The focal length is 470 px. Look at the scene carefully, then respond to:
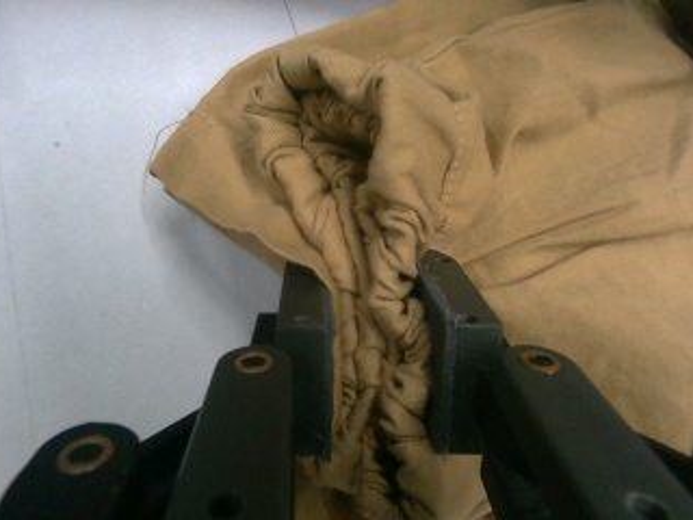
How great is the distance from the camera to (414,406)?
0.09m

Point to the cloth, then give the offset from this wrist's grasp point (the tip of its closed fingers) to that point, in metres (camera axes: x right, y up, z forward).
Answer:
[568, 163], offset (0.055, 0.032, 0.014)

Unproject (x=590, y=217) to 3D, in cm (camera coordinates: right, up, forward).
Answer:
(6.1, 1.1, 12.1)

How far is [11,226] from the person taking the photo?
12.1 centimetres

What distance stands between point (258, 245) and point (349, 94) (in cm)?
3.6

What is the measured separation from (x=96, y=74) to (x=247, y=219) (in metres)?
0.08

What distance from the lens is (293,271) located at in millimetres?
96

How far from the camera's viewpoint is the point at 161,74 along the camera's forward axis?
5.47 inches

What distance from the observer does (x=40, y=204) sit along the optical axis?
123 millimetres

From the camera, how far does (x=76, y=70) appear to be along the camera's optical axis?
0.14 metres

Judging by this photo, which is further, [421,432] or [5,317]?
[5,317]

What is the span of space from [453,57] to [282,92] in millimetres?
45

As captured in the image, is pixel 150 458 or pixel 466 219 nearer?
pixel 150 458

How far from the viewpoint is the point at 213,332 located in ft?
0.40

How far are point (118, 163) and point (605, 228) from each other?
0.13 m

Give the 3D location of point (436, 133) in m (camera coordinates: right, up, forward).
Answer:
(0.017, 0.024, 0.092)

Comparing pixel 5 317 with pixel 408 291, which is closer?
pixel 408 291

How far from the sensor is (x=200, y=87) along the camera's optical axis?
5.50 inches
